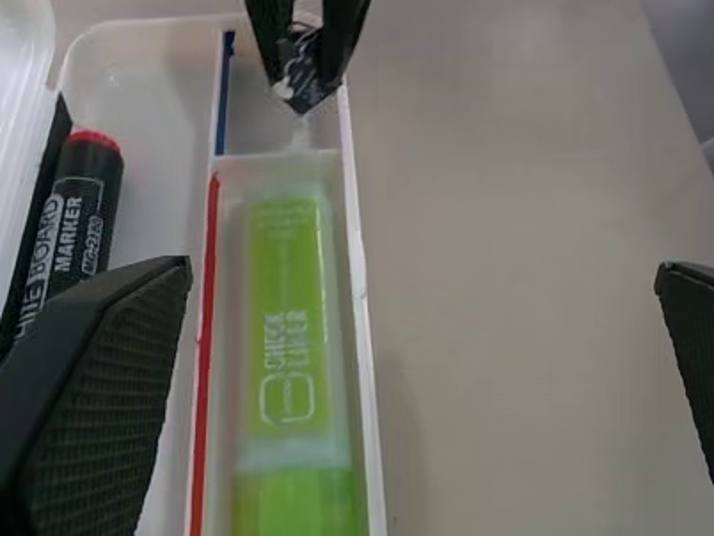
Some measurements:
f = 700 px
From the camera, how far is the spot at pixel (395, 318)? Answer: around 17.9 cm
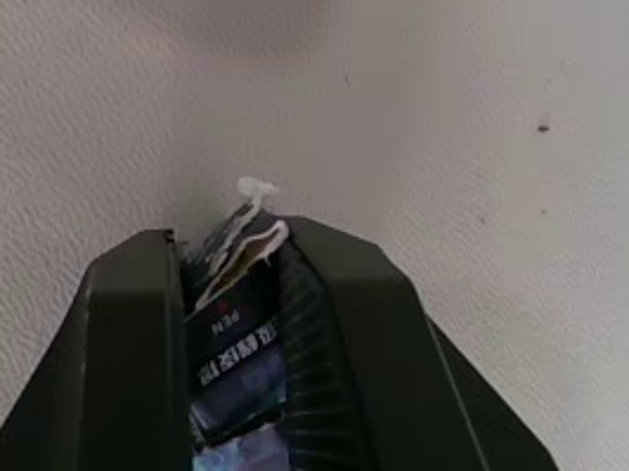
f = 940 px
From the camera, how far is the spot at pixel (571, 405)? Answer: around 12.7 cm
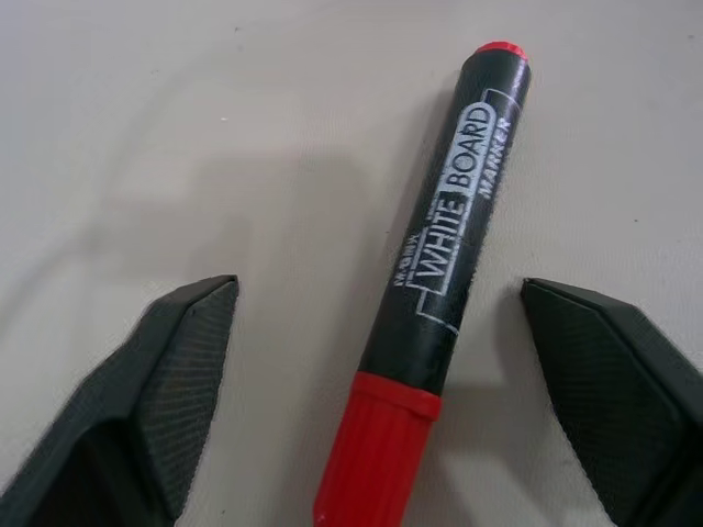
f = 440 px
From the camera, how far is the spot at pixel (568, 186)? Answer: around 10.7 cm
